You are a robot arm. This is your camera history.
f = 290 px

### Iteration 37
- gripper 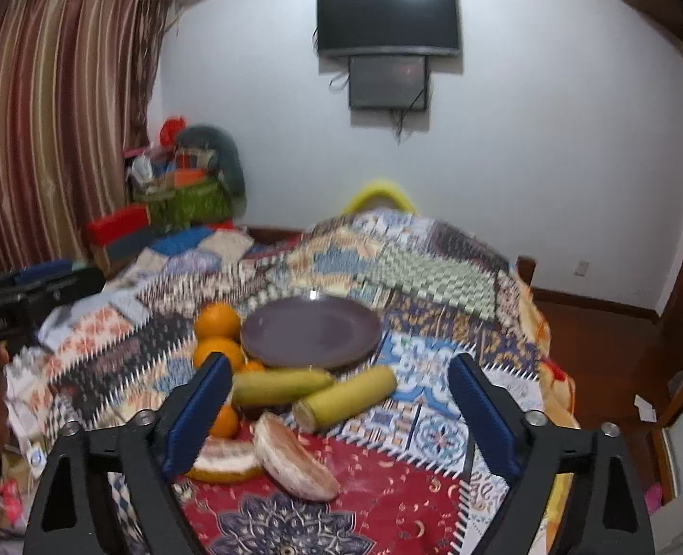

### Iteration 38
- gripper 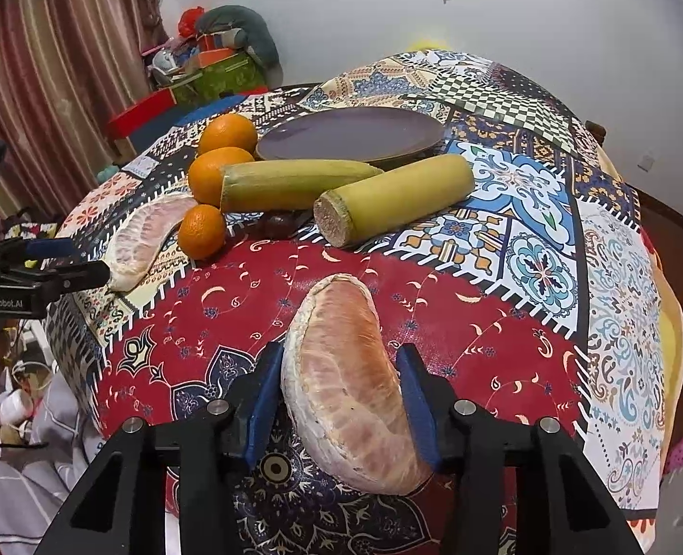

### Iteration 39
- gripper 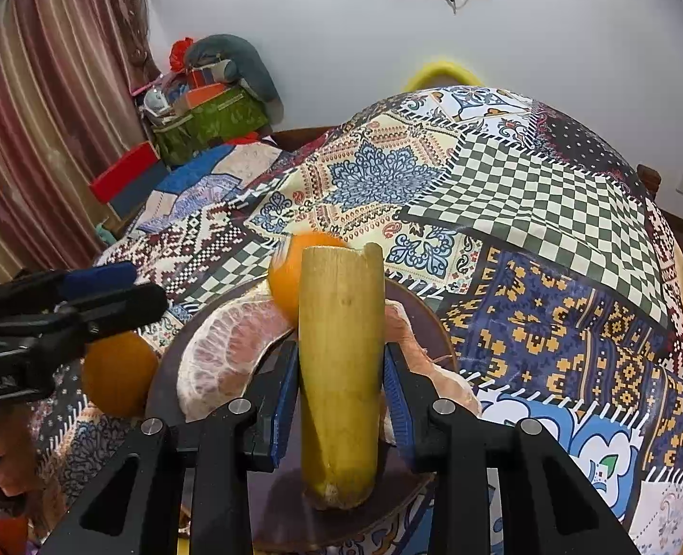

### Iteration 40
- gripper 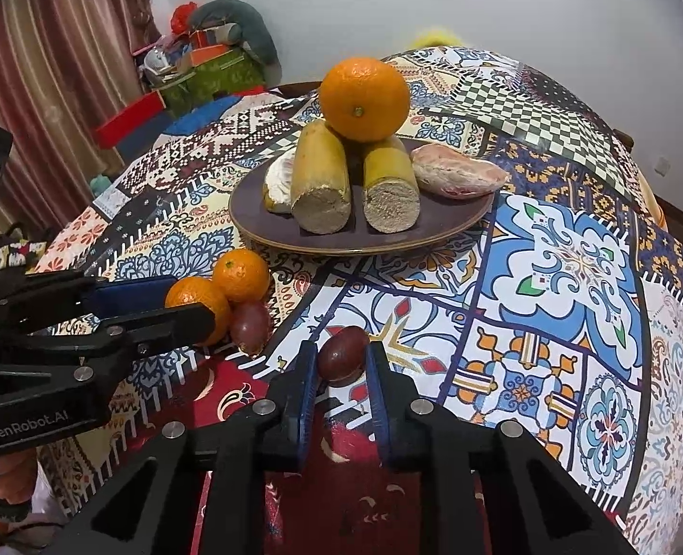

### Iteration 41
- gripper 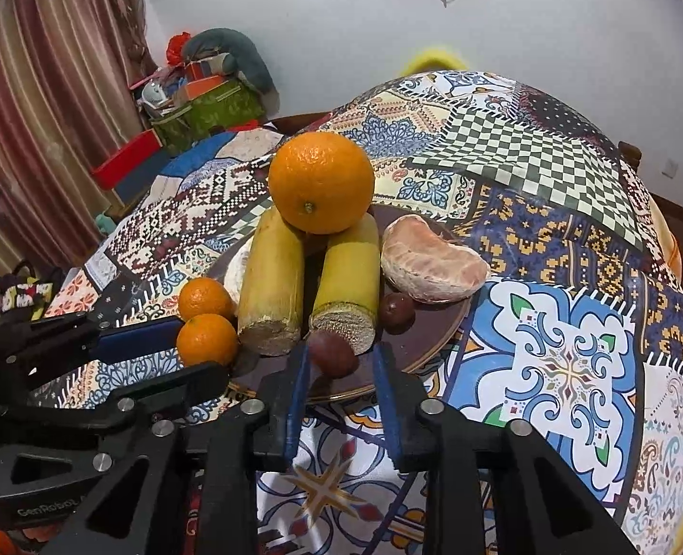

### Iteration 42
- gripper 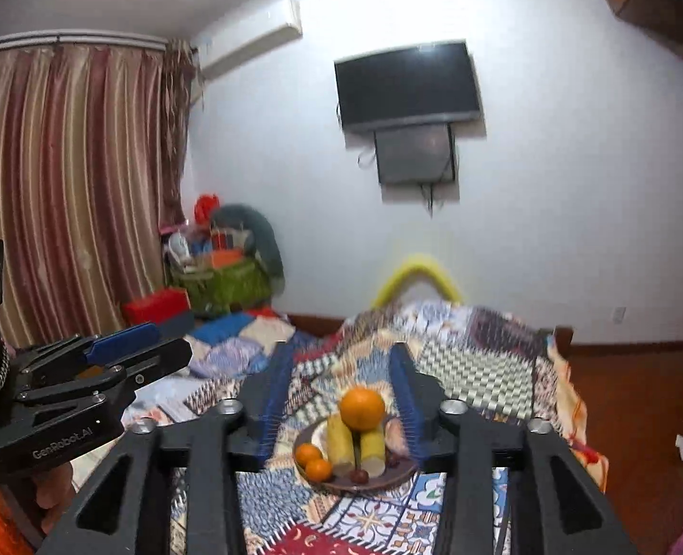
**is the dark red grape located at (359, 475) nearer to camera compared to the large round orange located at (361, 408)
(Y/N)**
Y

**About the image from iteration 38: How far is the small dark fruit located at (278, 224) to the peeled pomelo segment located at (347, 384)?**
123 mm

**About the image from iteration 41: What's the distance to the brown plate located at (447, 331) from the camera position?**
139 mm

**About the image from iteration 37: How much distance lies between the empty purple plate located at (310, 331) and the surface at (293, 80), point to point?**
1523 mm

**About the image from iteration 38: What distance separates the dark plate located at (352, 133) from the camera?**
310 mm

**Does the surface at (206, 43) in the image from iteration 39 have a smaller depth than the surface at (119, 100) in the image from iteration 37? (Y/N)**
Y

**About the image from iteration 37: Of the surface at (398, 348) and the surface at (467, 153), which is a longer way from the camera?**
the surface at (467, 153)

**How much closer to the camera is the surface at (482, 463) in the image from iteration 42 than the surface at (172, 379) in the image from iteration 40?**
72 mm

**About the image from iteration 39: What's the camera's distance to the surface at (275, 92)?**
1306 mm

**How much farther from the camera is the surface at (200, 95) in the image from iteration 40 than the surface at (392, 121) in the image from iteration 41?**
779 mm

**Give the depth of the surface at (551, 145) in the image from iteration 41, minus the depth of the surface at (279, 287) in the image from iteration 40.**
112 mm

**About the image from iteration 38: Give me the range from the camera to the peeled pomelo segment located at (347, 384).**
100 mm

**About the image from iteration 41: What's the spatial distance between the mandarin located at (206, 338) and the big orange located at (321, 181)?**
103 mm

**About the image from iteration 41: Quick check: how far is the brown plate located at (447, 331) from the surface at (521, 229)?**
147 mm

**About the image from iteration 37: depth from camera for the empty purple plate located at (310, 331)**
414 mm

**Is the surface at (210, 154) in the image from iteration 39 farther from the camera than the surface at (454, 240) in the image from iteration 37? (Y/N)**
Y

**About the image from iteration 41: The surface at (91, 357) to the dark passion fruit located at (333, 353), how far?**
124 mm

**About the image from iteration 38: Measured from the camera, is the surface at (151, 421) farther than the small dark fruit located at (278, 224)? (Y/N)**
N

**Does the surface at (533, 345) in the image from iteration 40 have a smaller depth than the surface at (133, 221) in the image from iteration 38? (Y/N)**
Y

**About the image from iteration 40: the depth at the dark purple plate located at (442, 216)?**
175 mm

